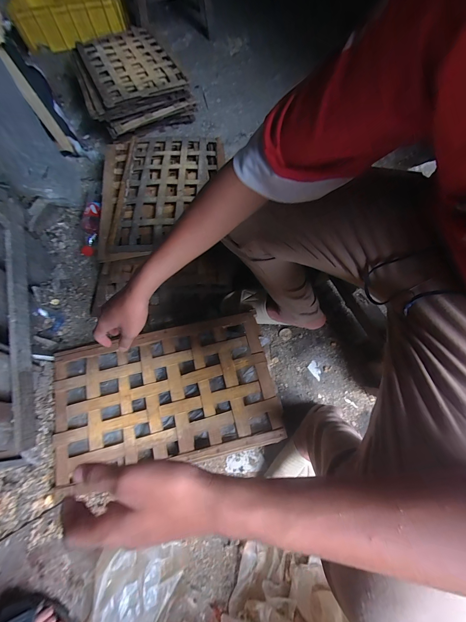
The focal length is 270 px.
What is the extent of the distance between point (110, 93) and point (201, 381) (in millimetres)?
1046

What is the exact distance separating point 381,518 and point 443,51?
12.66 inches

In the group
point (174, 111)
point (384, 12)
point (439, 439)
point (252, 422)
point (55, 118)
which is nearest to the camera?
point (384, 12)

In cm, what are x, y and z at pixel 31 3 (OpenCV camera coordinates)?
(-100.3, -153.3, 133.5)

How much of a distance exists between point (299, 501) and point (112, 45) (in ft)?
5.00

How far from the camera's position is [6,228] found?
0.63 meters

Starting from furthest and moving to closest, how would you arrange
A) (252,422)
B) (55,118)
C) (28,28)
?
(28,28)
(55,118)
(252,422)

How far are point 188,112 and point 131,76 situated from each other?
0.766 ft

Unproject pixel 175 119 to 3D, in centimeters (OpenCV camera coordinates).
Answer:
(-23.9, -79.2, 110.7)

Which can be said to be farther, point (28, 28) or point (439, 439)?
point (28, 28)

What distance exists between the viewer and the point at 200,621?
0.50 m

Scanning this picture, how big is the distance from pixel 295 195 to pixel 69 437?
0.69 m

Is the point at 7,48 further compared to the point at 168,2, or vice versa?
the point at 168,2

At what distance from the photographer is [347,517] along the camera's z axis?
18.6 cm

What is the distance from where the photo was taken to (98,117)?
37.81 inches

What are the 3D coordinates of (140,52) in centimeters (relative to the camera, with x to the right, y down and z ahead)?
(-36.9, -103.1, 107.1)

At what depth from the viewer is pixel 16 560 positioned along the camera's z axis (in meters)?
0.55

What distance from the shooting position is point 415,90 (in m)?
0.21

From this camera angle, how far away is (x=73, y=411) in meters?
0.63

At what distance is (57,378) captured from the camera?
0.66 meters

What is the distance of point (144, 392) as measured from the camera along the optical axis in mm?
650

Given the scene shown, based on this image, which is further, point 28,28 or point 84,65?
point 28,28

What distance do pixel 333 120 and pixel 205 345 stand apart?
1.808ft
